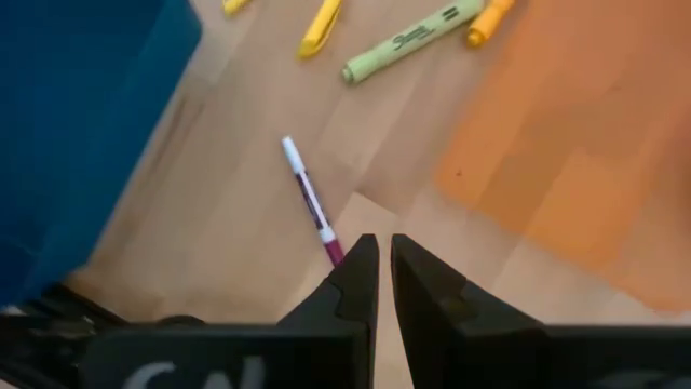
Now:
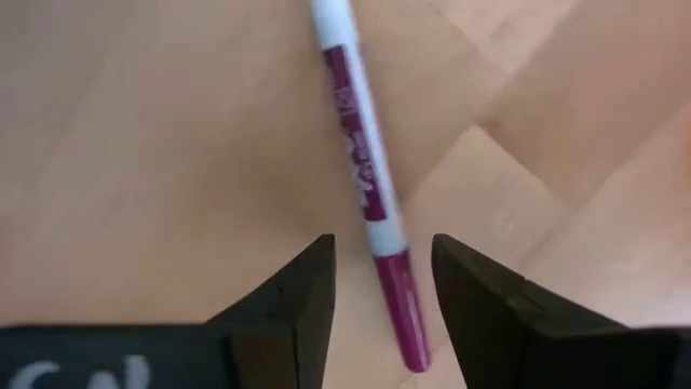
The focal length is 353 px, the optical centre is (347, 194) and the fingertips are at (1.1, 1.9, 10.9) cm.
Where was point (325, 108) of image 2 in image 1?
[297, 194]
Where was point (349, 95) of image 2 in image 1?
[304, 189]
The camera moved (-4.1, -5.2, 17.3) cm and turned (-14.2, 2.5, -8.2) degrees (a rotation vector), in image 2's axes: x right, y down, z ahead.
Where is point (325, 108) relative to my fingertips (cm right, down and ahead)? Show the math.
Match in image 1: (297, 194)
Lens distortion: small
Corrected for the turn = (297, 194) rotated by (14.2, -2.5, 8.2) degrees = (286, 96)
Parallax in x = 286 − 325 = -39 px
Pixels from centre = 286 − 347 = -61 px
Depth = (focal length × move right − pixels from centre × move ahead) ÷ parallax = (353 × (-4.1) − (-61) × 17.3) ÷ (-39) = (-1447.3 − (-1055.3)) ÷ (-39) = -392 ÷ (-39) = 10.1 cm
Right of the camera = (x − centre x) × depth ÷ focal length = (325 − 347) × 10.1 ÷ 353 = -0.6 cm
Down from the camera = (y − centre y) × depth ÷ focal length = (108 − 194) × 10.1 ÷ 353 = -2.5 cm
Offset = (right, down, depth) − fingertips = (-0.6, -2.5, 10.1) − (1.1, 1.9, 10.9) = (-1.7, -4.4, -0.8) cm
Is that point where the fingertips would close? no
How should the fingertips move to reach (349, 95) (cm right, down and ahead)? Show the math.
Match in image 1: (304, 189)
Lens distortion: small
Corrected for the turn = (304, 189) rotated by (14.2, -2.5, 8.2) degrees = (294, 92)
Parallax in x = 294 − 349 = -55 px
Pixels from centre = 294 − 347 = -53 px
Depth = (focal length × move right − pixels from centre × move ahead) ÷ parallax = (353 × (-4.1) − (-53) × 17.3) ÷ (-55) = (-1447.3 − (-916.9)) ÷ (-55) = -530.4 ÷ (-55) = 9.6 cm
Right of the camera = (x − centre x) × depth ÷ focal length = (349 − 347) × 9.6 ÷ 353 = 0.1 cm
Down from the camera = (y − centre y) × depth ÷ focal length = (95 − 194) × 9.6 ÷ 353 = -2.7 cm
Offset = (right, down, depth) − fingertips = (0.1, -2.7, 9.6) − (1.1, 1.9, 10.9) = (-1.0, -4.6, -1.3) cm
Is that point where the fingertips would close? no
